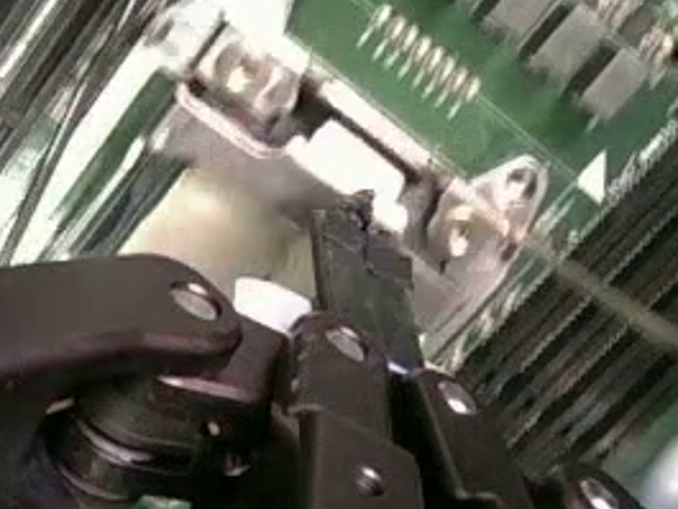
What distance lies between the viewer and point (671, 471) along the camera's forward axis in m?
0.20

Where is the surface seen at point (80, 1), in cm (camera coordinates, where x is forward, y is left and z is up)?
(15.5, 4.0, 3.9)

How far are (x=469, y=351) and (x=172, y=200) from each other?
0.06 metres

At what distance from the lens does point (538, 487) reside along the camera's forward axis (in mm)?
125

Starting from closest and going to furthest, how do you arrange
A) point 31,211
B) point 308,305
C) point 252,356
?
point 252,356 < point 308,305 < point 31,211

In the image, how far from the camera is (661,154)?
0.18 meters

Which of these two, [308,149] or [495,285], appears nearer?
[308,149]

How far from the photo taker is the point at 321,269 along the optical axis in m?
0.15

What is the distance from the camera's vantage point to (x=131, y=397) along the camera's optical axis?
10.8cm

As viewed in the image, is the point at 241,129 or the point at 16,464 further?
the point at 241,129

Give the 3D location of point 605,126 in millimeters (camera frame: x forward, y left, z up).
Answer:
(177, -45, 21)

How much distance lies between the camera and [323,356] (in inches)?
4.71

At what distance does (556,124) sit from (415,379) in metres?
0.06

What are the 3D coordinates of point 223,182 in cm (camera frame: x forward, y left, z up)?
(16.4, 1.9, 1.1)

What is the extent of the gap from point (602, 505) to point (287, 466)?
4.4cm

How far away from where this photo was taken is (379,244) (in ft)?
0.53

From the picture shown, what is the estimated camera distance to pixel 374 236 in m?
0.16

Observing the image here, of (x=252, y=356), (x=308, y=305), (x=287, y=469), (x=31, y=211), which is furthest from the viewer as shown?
(x=31, y=211)

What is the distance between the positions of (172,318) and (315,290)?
40mm

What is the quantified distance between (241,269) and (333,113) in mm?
30

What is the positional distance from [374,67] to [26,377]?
0.09 m

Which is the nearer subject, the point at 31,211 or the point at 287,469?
the point at 287,469

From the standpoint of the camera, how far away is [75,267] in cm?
10.9
